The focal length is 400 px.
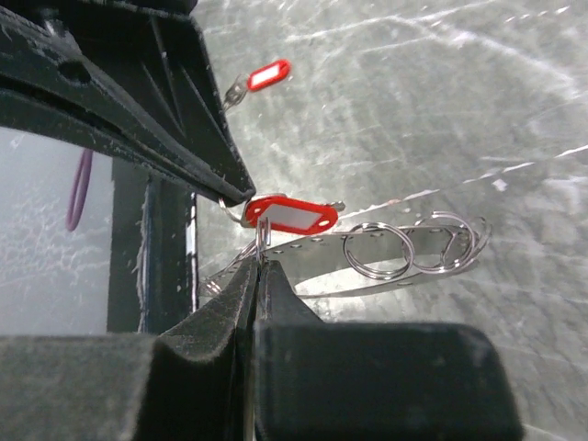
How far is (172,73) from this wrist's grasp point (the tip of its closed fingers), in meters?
0.086

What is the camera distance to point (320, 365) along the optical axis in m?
0.032

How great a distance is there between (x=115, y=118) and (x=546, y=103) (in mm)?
261

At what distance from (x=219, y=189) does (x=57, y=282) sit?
40.3 centimetres

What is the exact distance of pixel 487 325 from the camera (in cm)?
24.4

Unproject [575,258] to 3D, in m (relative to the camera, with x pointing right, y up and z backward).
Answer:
(0.161, -0.022, -0.232)

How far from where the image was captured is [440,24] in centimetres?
31.4

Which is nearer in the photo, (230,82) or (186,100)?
(186,100)

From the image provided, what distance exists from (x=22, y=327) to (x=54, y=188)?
181mm

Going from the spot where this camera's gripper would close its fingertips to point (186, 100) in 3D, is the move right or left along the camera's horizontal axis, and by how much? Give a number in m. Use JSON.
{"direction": "left", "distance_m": 0.034}

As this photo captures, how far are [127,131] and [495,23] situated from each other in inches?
11.02

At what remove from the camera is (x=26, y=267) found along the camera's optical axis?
507mm

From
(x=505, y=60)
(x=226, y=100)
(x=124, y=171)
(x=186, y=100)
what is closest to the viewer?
(x=186, y=100)

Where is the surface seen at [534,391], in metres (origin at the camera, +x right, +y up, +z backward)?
(0.133, -0.095, -0.224)

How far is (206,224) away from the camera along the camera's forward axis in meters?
0.376

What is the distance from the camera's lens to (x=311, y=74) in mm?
364

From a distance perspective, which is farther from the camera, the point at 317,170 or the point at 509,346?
the point at 317,170

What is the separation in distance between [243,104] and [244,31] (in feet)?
0.304

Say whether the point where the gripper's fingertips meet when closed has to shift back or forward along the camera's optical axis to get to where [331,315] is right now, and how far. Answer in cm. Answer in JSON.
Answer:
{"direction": "forward", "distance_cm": 14.4}

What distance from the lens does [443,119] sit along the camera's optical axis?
29.2 cm

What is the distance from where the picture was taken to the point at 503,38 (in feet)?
0.942

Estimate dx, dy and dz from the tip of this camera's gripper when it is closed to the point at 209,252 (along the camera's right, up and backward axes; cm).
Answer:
(-6.7, -1.1, -21.6)

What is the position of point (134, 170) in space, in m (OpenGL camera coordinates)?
(-0.181, 0.057, -0.445)

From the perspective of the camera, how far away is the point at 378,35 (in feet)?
1.115

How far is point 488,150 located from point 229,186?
194 mm

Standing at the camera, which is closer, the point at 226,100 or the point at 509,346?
the point at 509,346

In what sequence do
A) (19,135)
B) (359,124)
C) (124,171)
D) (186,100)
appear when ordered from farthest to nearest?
1. (19,135)
2. (124,171)
3. (359,124)
4. (186,100)
